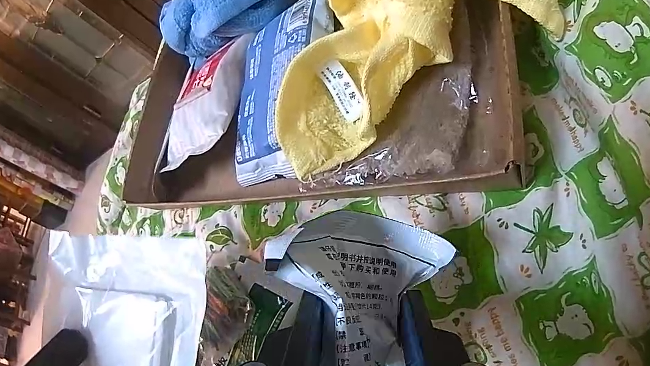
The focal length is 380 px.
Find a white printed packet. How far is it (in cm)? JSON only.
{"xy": [365, 277], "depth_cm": 11.4}
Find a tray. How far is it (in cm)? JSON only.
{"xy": [511, 106], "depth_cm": 12.6}
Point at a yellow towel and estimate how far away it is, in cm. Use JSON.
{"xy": [401, 15], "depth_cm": 14.8}
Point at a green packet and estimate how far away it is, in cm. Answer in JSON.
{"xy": [248, 333], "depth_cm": 19.4}
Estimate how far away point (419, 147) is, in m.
0.17
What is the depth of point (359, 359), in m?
0.10
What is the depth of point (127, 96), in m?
1.48
